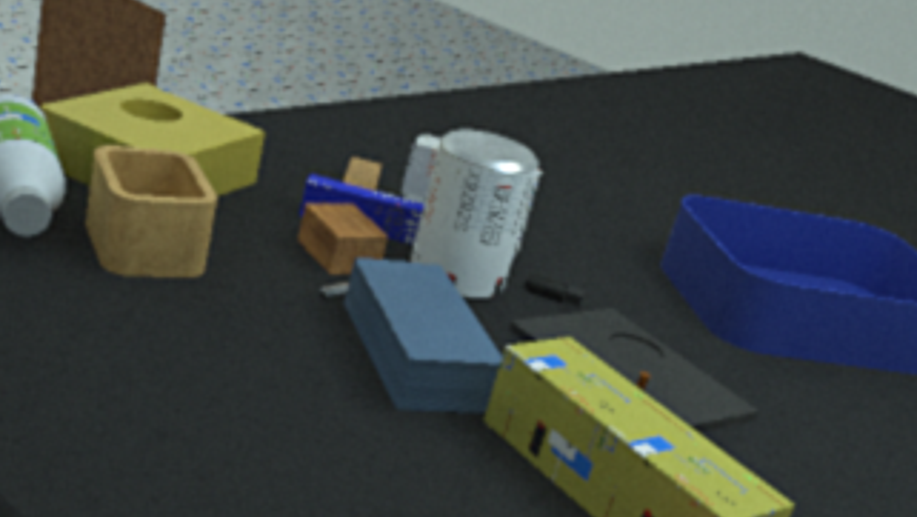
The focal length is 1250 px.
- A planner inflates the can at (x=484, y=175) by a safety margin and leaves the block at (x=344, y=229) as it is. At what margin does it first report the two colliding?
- 2.5 centimeters
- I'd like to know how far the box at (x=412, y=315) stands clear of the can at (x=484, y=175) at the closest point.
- 3.1 centimeters
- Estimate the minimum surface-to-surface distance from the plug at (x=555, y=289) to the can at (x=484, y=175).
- 1.7 centimeters
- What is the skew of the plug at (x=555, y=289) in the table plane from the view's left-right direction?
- 15 degrees
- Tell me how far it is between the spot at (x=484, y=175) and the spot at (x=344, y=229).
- 11.2 centimeters
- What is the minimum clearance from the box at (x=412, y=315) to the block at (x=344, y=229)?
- 4.7 centimeters
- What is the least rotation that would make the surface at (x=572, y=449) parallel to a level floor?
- 90 degrees
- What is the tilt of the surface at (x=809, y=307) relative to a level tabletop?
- 90 degrees
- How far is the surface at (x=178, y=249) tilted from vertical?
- 0 degrees
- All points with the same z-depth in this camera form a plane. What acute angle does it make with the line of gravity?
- 22 degrees
